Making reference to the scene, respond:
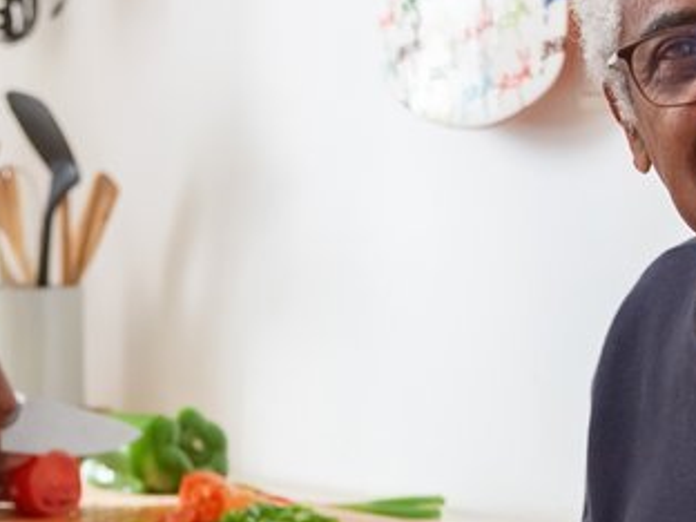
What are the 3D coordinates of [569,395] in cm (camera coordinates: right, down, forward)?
(19, 12, 167)

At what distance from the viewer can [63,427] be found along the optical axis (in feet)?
5.32

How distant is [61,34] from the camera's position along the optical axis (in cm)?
216

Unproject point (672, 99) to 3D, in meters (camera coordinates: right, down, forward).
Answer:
(0.20, -0.10, 1.16)

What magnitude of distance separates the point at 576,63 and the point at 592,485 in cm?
44

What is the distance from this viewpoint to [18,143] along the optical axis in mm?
2222

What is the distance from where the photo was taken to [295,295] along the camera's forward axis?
1.93 meters

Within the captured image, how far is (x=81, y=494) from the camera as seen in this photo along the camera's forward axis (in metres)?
1.67

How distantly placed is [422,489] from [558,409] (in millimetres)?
196

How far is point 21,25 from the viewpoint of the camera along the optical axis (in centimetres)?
219

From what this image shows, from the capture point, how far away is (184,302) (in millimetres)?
2053

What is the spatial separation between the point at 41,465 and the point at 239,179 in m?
0.49

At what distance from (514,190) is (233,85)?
1.32 feet

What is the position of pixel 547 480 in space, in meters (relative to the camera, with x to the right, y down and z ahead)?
(0.17, 0.19, 1.69)

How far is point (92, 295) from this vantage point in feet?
7.04

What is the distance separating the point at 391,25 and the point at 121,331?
21.5 inches

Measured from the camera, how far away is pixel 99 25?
2123 millimetres
